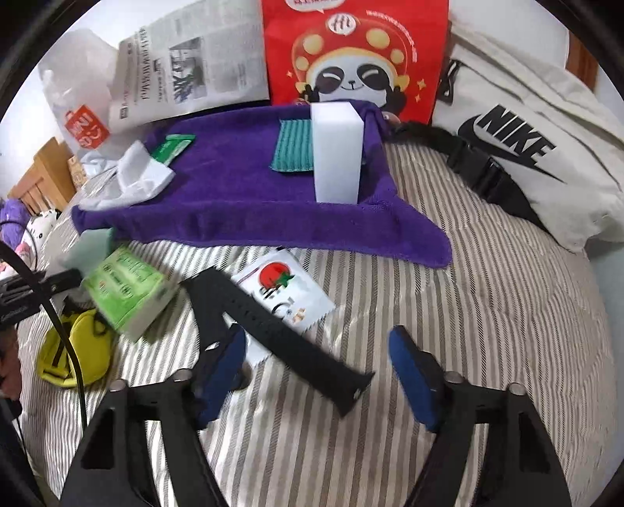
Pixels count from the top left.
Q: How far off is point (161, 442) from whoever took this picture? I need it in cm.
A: approx. 9.8 centimetres
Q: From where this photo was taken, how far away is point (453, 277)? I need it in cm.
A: approx. 16.0 centimetres
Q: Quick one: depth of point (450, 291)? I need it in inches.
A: approx. 6.1 inches
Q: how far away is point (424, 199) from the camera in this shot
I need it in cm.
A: approx. 21.0 centimetres
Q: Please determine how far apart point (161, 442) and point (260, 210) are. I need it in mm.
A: approx. 175 millimetres
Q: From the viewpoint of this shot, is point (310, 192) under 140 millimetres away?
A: no
